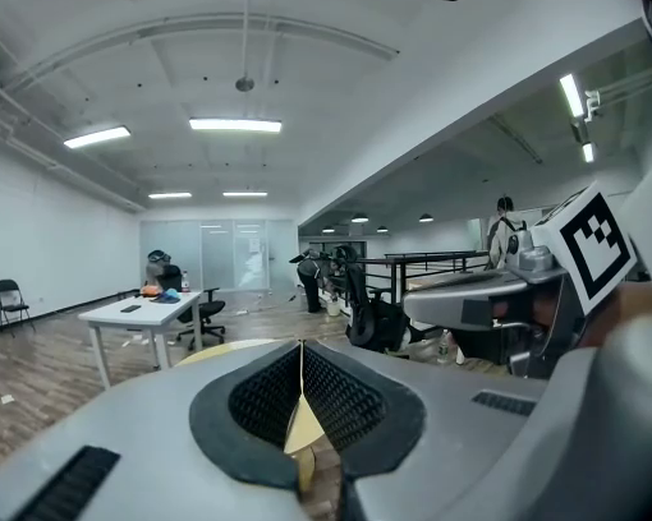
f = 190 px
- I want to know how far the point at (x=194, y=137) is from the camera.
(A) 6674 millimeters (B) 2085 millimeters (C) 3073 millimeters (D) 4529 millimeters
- (C) 3073 millimeters
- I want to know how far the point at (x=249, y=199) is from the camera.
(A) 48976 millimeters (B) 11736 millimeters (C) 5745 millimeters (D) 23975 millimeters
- (C) 5745 millimeters
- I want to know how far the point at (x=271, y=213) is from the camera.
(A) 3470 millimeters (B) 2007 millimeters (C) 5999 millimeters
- (C) 5999 millimeters
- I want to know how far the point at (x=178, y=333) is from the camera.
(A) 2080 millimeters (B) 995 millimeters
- (A) 2080 millimeters
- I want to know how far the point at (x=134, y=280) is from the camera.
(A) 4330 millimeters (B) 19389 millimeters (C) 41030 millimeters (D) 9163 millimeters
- (A) 4330 millimeters
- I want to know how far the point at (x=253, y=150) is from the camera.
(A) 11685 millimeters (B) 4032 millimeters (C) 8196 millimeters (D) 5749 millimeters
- (B) 4032 millimeters
